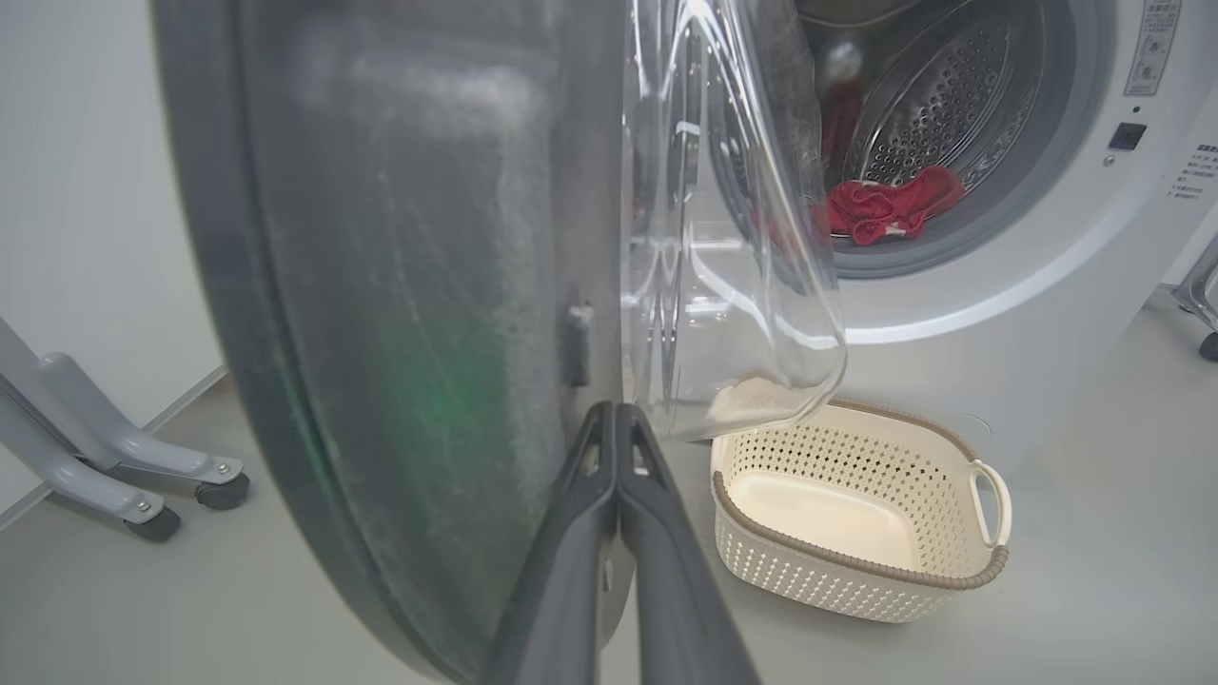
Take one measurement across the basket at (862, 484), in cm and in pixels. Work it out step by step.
Real size ≈ 23.1 cm
Endpoints: (838, 612), (878, 407)
Apparent size = √((878 - 838)² + (612 - 407)²) = 209 px
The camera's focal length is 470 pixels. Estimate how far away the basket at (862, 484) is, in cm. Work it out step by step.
Depth = focal length · real size / apparent size = 470 · 23.1 / 209 = 51.9 cm
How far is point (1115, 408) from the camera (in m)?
0.725
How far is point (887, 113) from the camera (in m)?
0.645
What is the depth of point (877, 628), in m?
0.479
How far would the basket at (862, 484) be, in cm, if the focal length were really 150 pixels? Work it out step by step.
Depth = focal length · real size / apparent size = 150 · 23.1 / 209 = 16.6 cm
